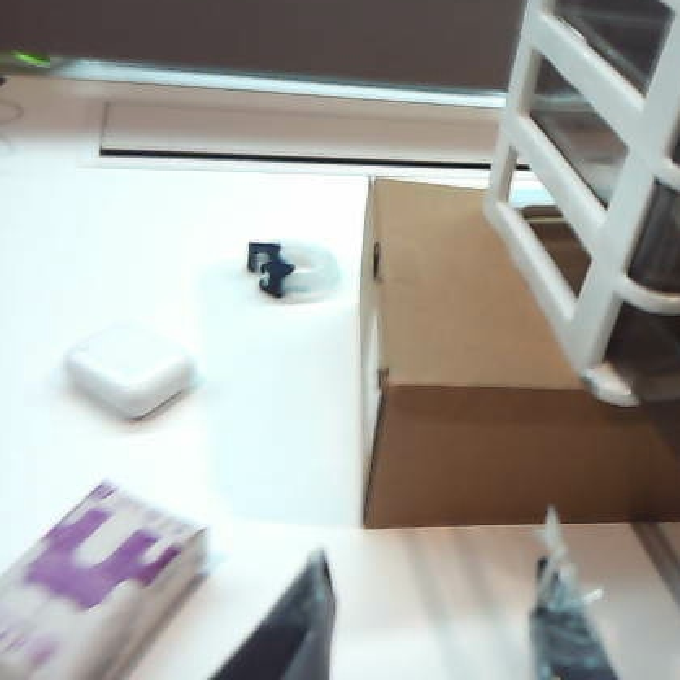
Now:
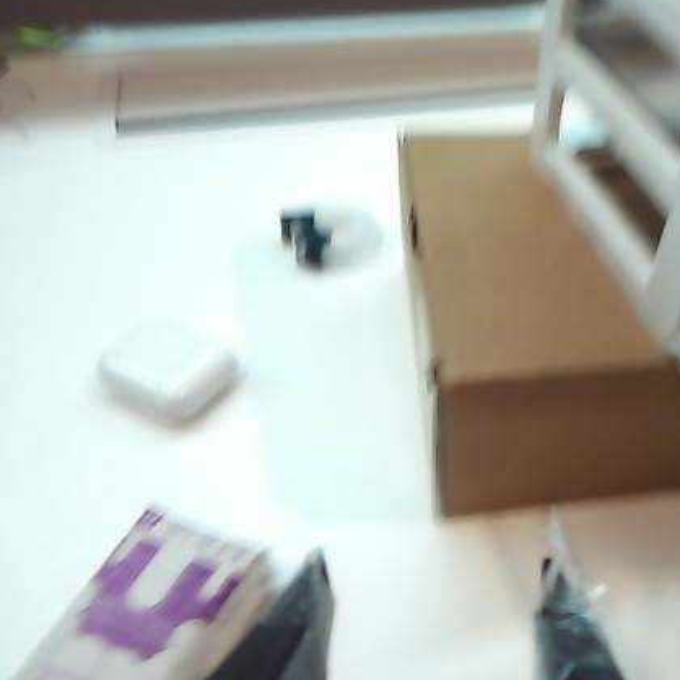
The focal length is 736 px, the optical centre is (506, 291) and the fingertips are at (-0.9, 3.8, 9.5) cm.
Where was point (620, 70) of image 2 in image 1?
[563, 145]
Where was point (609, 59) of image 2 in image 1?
[554, 135]
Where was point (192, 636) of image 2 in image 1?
[129, 595]
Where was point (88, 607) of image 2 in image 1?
[36, 561]
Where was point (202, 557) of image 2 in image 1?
[147, 527]
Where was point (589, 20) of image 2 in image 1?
[542, 100]
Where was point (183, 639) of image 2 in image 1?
[120, 596]
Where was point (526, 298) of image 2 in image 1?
[468, 324]
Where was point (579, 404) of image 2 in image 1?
[503, 420]
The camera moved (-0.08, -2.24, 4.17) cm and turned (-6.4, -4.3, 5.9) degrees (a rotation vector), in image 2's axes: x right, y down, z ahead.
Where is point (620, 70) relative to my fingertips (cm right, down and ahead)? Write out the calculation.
Match in image 1: (563, 145)
Lens distortion: small
Corrected for the turn = (563, 145) rotated by (6.4, 4.3, -5.9) degrees = (601, 48)
Disparity in y = 48 - 70 = -22 px
Pixels from centre = 48 - 291 = -243 px
Depth = (focal length · move down - pixels from centre · move ahead) / disparity = (736 · (-2.24) - (-243) · 4.17) / (-22) = (-1648.64 - (-1013.31)) / (-22) = -635.33 / (-22) = 28.9 cm
Right of the camera = (x - centre x) · depth / focal length = (620 - 506) · 28.9 / 736 = 4.5 cm
Down from the camera = (y - centre y) · depth / focal length = (70 - 291) · 28.9 / 736 = -8.7 cm
Offset = (right, down, depth) - fingertips = (4.5, -8.7, 28.9) - (-0.9, 3.8, 9.5) = (5.4, -12.5, 19.4) cm
Between the fingers? no
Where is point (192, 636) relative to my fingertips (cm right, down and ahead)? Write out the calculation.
Match in image 1: (129, 595)
Lens distortion: small
Corrected for the turn = (129, 595) rotated by (6.4, 4.3, -5.9) degrees = (236, 526)
Disparity in y = 526 - 636 = -110 px
Pixels from centre = 526 - 291 = 235 px
Depth = (focal length · move down - pixels from centre · move ahead) / disparity = (736 · (-2.24) - 235 · 4.17) / (-110) = (-1648.64 - 979.95) / (-110) = -2628.59 / (-110) = 23.9 cm
Right of the camera = (x - centre x) · depth / focal length = (192 - 506) · 23.9 / 736 = -10.2 cm
Down from the camera = (y - centre y) · depth / focal length = (636 - 291) · 23.9 / 736 = 11.2 cm
Offset = (right, down, depth) - fingertips = (-10.2, 11.2, 23.9) - (-0.9, 3.8, 9.5) = (-9.3, 7.4, 14.4) cm
Between the fingers? no
